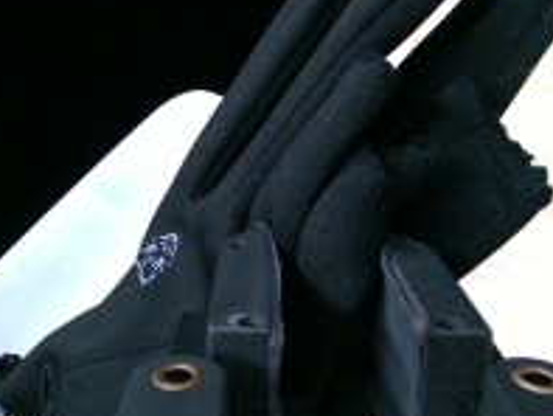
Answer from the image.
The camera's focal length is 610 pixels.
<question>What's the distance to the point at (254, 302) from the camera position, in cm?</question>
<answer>Roughly 7.8 centimetres</answer>
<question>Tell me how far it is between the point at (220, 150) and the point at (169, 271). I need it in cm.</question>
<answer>Roughly 2.7 centimetres</answer>
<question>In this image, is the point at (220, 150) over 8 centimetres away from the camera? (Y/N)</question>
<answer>Y</answer>
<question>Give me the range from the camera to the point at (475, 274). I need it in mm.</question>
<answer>Roughly 349 millimetres</answer>
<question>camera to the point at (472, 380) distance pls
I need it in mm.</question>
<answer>Roughly 72 millimetres</answer>
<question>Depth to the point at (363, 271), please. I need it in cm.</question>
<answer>Roughly 9.1 centimetres</answer>
